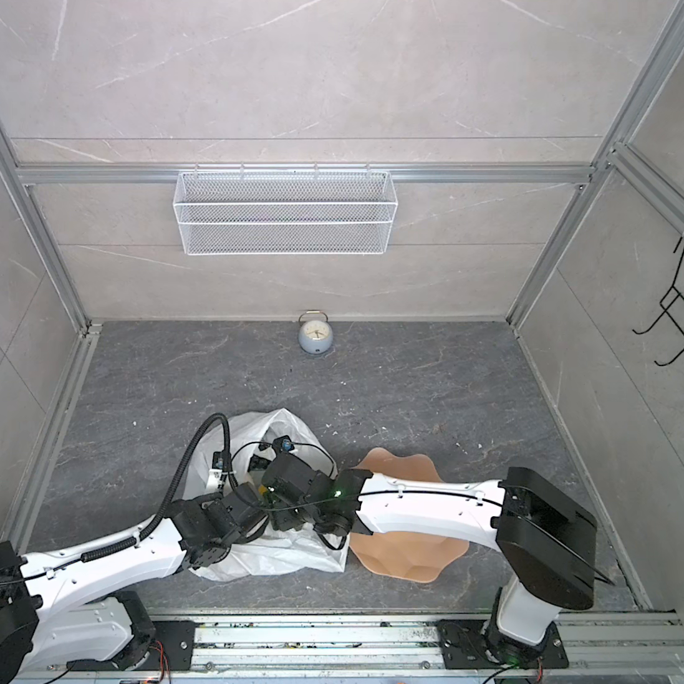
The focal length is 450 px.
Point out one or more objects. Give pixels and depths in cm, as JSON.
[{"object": "aluminium base rail", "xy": [238, 663], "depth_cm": 74.5}]
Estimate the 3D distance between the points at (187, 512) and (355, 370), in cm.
63.9
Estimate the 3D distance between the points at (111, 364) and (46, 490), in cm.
33.6
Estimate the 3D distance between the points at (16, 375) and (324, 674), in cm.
83.4
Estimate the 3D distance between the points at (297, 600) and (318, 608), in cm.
4.0
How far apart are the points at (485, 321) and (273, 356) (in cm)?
59.4
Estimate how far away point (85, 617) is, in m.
0.571
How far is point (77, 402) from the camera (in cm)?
107.1
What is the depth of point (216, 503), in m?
0.652
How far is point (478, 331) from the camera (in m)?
1.215
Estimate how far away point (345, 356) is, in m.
1.156
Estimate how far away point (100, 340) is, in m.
1.194
